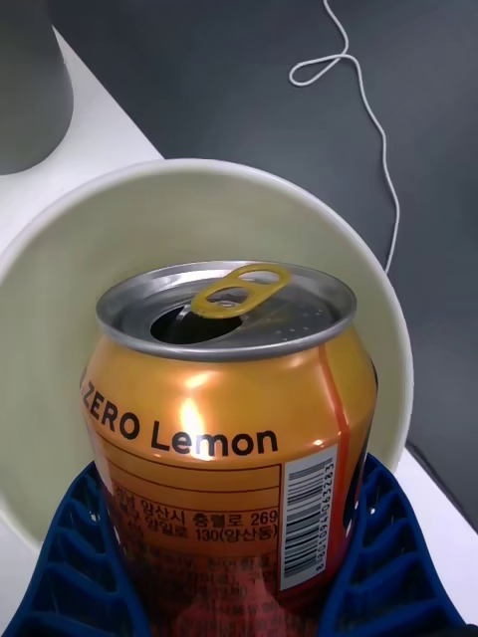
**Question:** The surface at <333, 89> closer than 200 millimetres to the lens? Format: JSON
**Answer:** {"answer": false}

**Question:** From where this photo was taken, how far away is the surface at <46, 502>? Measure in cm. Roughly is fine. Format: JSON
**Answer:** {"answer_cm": 19}

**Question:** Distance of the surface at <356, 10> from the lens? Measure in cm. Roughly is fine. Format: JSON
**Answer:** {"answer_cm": 50}

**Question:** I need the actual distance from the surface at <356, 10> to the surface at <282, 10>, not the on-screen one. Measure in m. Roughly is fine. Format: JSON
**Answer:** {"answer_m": 0.10}

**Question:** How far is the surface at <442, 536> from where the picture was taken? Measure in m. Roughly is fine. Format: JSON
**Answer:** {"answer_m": 0.46}

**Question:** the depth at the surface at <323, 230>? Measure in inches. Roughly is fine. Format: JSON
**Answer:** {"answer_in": 8}

